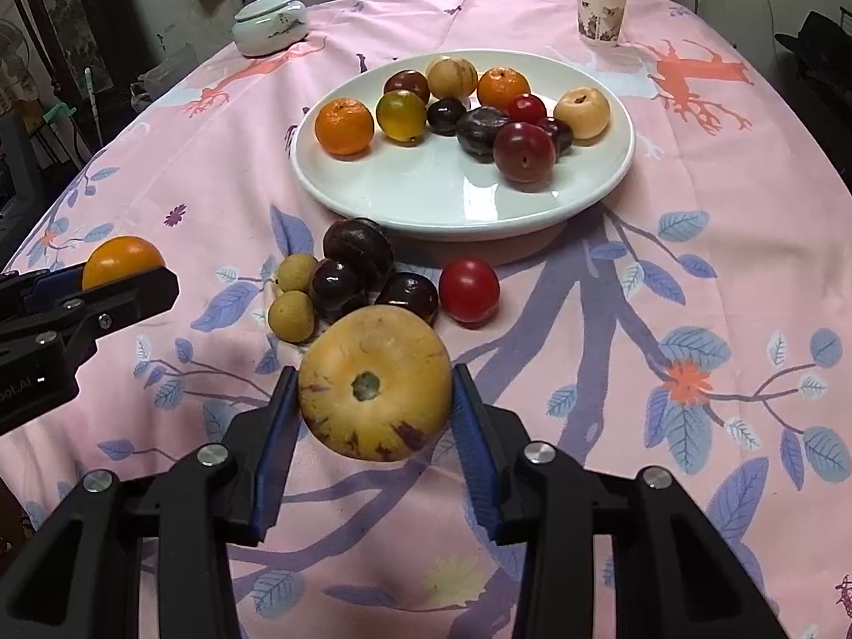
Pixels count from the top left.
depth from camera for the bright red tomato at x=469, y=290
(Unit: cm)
19.1cm.
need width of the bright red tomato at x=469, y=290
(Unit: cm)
3.0cm.
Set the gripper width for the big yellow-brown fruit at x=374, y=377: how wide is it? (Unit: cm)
4.2cm.
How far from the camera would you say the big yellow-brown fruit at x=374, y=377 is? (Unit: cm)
10.6cm.
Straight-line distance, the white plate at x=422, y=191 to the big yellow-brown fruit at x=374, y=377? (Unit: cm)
18.6cm.
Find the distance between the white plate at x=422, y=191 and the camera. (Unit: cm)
27.0cm.
